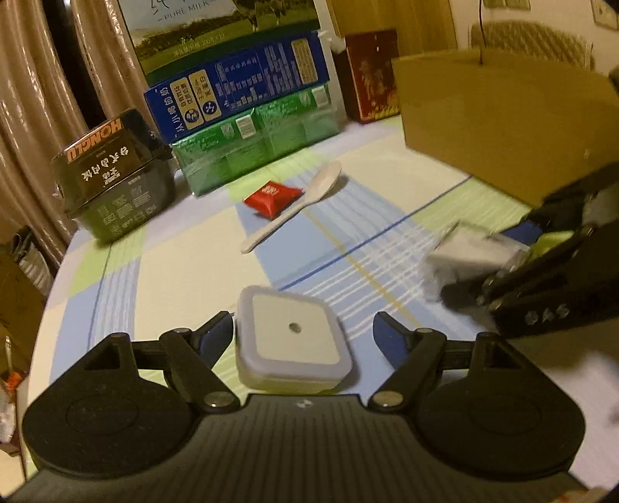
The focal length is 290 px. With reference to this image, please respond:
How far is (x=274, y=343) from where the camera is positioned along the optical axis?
145 mm

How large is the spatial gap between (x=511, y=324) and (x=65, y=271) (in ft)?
1.94

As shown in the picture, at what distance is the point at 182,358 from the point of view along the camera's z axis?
0.08 meters

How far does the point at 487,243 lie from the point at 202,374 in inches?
7.39

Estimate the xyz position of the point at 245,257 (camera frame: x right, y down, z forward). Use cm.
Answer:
(-5.9, 1.1, 28.7)

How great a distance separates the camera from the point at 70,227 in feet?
3.65

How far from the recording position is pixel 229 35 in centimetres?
31.8

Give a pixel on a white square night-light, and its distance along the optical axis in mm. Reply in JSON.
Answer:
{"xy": [292, 337], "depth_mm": 151}

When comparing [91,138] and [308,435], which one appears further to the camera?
[91,138]

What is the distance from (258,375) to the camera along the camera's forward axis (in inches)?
5.13

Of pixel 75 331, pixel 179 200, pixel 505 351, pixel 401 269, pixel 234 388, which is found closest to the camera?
pixel 505 351

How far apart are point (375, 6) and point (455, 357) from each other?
826mm

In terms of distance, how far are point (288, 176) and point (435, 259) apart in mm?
274

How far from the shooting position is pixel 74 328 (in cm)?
26.7

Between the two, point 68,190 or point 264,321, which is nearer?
point 264,321

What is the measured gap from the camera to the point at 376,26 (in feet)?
1.91

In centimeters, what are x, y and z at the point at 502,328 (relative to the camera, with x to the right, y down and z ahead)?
(9.5, 3.9, 11.1)

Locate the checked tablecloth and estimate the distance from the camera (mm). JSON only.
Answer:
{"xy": [163, 286], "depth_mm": 287}

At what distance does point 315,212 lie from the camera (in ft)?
1.03
